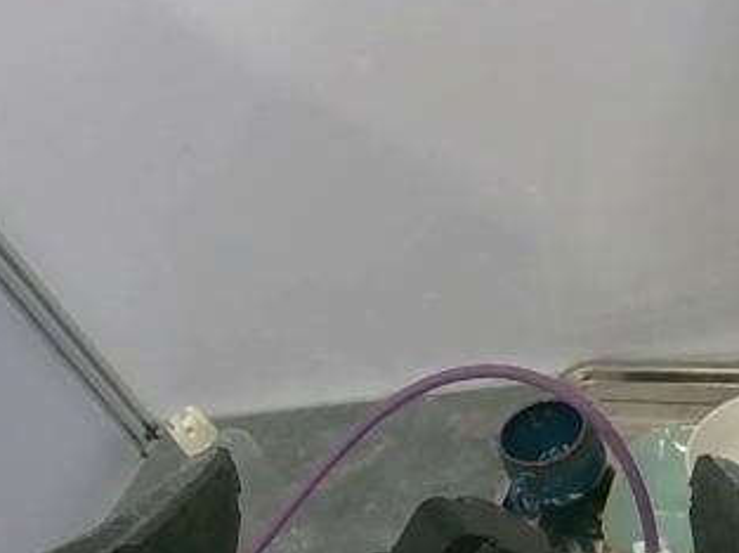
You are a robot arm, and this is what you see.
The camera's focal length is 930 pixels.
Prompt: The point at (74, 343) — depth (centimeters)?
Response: around 113.0 centimetres

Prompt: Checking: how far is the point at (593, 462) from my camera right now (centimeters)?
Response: around 73.2 centimetres

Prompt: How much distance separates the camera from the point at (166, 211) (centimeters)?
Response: around 96.8 centimetres

